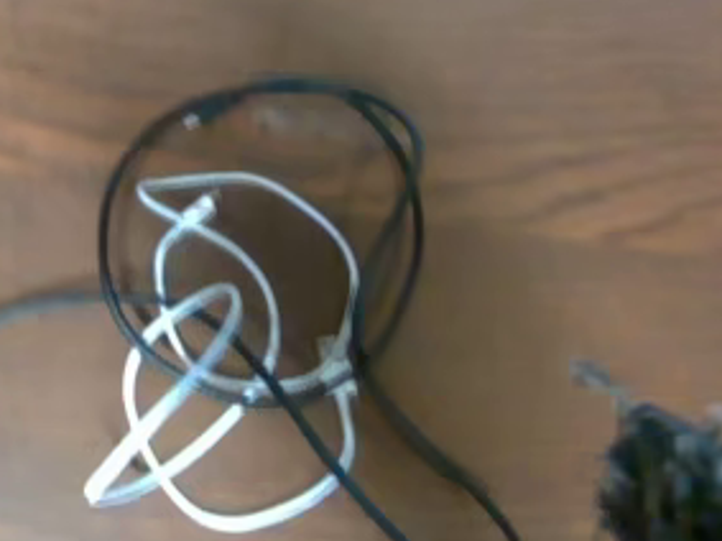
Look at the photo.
Q1. When you look at this photo, can you tell me which of the two, the spot at pixel column 85, row 62 or the spot at pixel column 363, row 24, is positioned farther away from the camera that took it? Use a full sentence.
A1. For the spot at pixel column 85, row 62 versus the spot at pixel column 363, row 24, the deeper object is the spot at pixel column 363, row 24.

Q2. How far off is the spot at pixel column 611, row 16 from whoever took this picture, in millimeters? Use a full sentence.
A2. In camera coordinates, the spot at pixel column 611, row 16 has a depth of 509mm.

Q3. How far does the camera sit from the spot at pixel column 100, row 473, in millimeters? Use a full sentence.
A3. The spot at pixel column 100, row 473 has a depth from the camera of 342mm.

Q4. What distance separates the spot at pixel column 72, row 215 from the camera, in millimeters? Use a full sentence.
A4. The z-distance from the camera to the spot at pixel column 72, row 215 is 367mm.

Q5. Find the distance between the spot at pixel column 422, row 105 and the camera. Report lengths in millimeters. Use a full sentence.
A5. The image puts the spot at pixel column 422, row 105 at a depth of 448mm.

Q6. Work out how far the spot at pixel column 422, row 105 is from the spot at pixel column 611, row 16. Report lengths in millimeters. Use a full sentence.
A6. The distance from the spot at pixel column 422, row 105 to the spot at pixel column 611, row 16 is 142mm.

